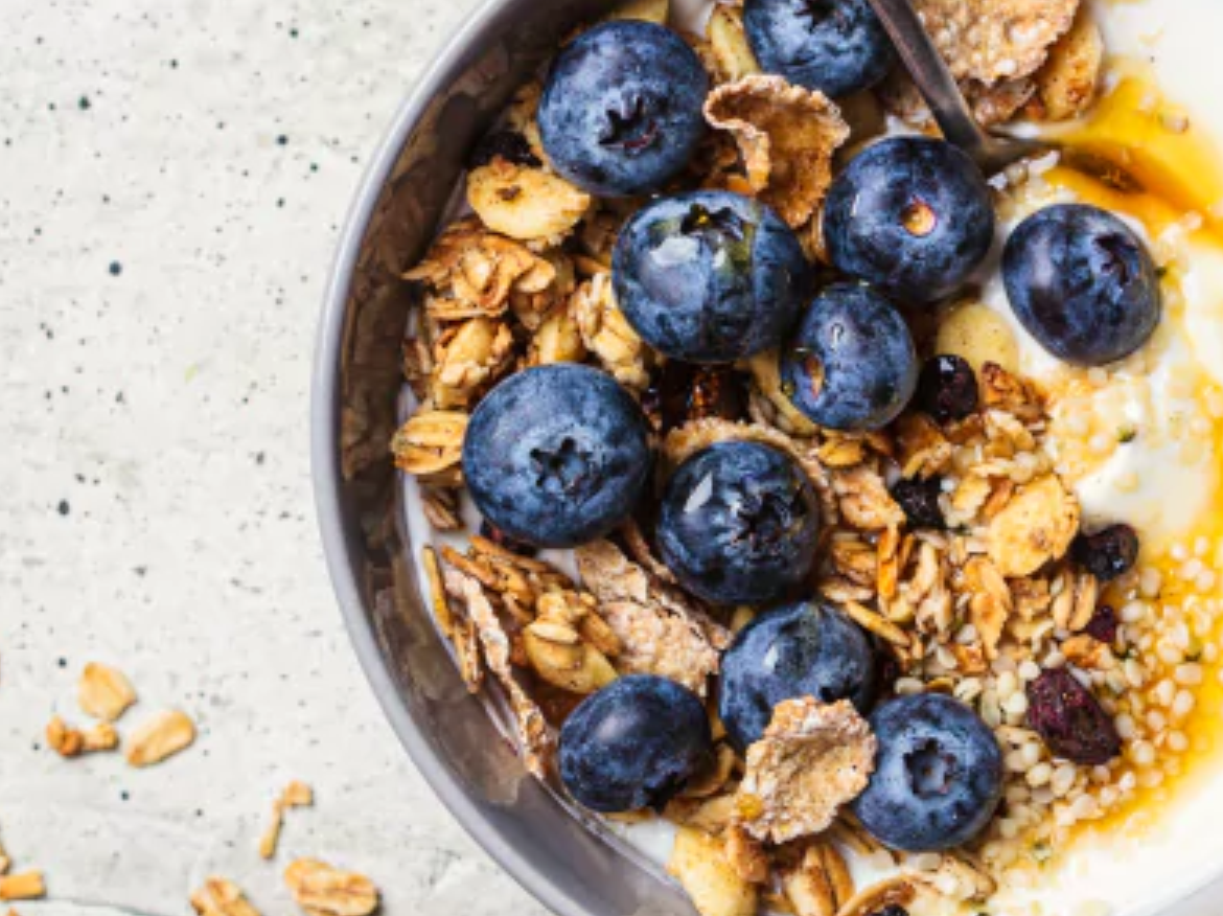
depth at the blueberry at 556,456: 337 millimeters
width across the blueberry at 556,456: 19 millimeters
